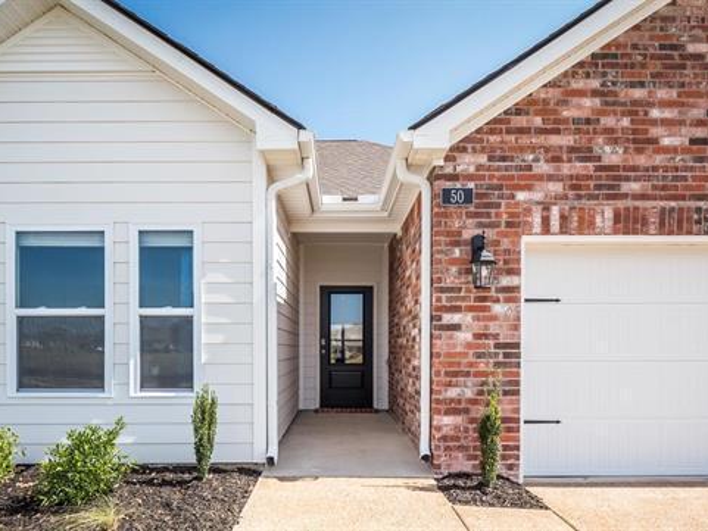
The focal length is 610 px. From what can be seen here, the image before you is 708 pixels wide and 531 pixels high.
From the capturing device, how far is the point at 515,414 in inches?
224

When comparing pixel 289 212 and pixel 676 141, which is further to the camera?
pixel 289 212

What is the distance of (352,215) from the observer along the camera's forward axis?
28.3ft

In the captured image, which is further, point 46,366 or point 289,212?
point 289,212

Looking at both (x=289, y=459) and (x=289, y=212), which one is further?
(x=289, y=212)

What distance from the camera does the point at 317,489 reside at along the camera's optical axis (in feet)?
17.3

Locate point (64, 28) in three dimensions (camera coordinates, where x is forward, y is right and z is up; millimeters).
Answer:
(6016, -2852, 2331)

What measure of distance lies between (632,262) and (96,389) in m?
5.34

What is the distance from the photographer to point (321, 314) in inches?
426

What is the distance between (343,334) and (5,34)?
6855 millimetres

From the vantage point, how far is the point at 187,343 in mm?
5998

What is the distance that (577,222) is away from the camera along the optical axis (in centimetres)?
574

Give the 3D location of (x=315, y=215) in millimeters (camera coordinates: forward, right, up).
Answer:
(8504, -529, 693)

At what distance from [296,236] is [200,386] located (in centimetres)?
414

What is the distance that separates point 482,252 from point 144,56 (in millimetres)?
3733

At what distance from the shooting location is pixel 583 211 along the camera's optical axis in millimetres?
5748

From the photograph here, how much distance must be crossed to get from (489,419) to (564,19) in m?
3.71

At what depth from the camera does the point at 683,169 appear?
18.9ft

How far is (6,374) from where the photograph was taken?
591 centimetres

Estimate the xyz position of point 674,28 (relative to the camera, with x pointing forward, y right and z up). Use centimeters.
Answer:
(578, 301, 222)

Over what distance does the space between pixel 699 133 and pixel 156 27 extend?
517 centimetres
